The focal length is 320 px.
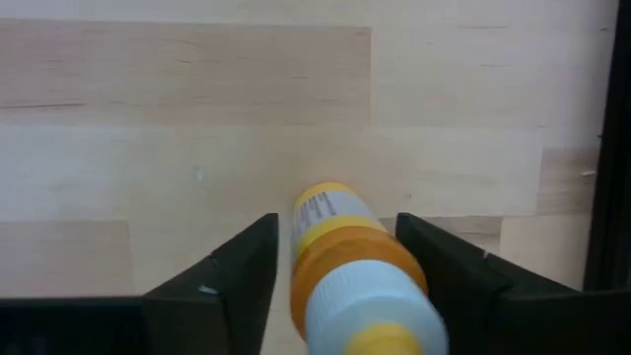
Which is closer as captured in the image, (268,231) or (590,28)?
(268,231)

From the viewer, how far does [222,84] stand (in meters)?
0.145

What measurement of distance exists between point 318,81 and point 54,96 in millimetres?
118

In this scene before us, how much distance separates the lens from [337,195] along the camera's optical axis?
0.412 ft

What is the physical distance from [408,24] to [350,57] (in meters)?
0.031

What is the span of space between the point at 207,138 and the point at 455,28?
0.125 metres

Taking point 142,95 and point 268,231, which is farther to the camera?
point 142,95

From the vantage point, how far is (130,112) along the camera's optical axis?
0.471 ft

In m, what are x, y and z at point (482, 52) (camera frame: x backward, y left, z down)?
(-0.150, -0.079, -0.058)

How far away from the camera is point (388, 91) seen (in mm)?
149

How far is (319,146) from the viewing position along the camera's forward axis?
15.1cm

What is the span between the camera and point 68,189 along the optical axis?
147 mm

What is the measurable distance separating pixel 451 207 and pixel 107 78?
0.171 metres

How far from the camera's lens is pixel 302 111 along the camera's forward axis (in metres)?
0.148

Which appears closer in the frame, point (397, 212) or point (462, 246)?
point (462, 246)

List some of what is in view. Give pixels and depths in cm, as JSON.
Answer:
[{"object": "orange-bodied food coloring bottle", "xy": [351, 271], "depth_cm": 6.7}]

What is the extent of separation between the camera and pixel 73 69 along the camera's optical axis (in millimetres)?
140

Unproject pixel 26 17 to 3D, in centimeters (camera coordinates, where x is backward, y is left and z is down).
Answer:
(-13.6, 12.3, -6.8)
